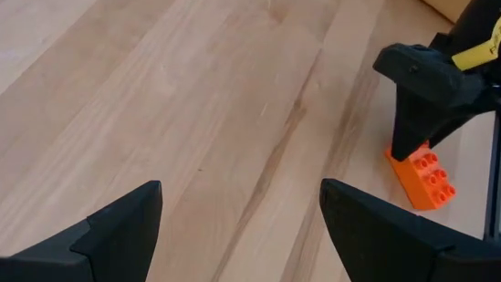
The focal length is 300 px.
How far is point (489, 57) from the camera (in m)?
0.198
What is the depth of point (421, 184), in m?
0.260
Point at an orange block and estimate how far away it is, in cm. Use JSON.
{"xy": [422, 174], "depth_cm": 26.3}
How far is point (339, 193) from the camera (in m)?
0.090
